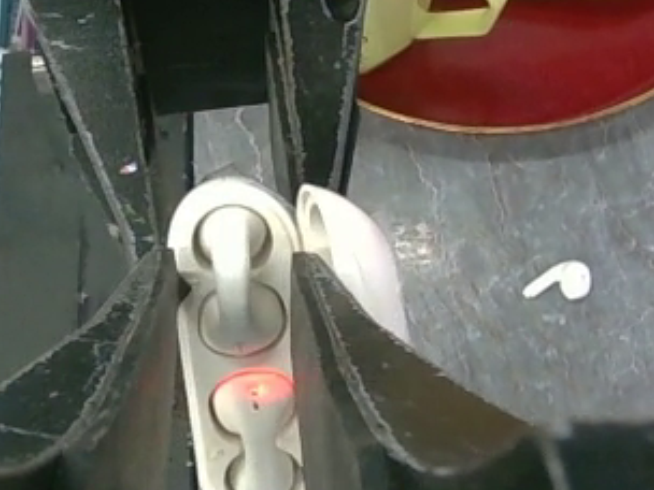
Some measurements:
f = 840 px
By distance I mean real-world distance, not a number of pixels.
1. Can you measure the spot at <306, 149> to the spot at <435, 177>?
Going straight from the spot at <306, 149> to the spot at <435, 177> covers 29 centimetres.
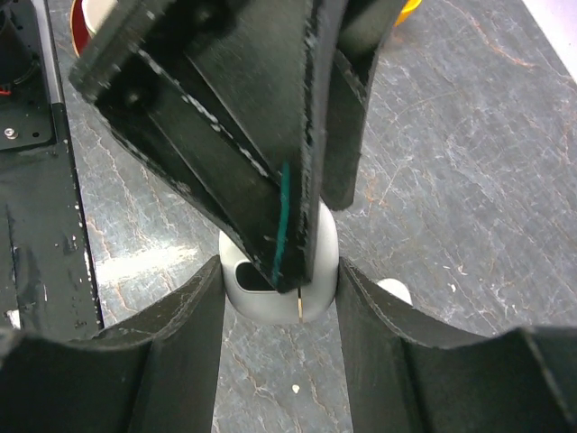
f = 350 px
2. Can you measure the spot at <496, 240> to the spot at <322, 295>?
Going straight from the spot at <496, 240> to the spot at <322, 295> covers 37 centimetres.
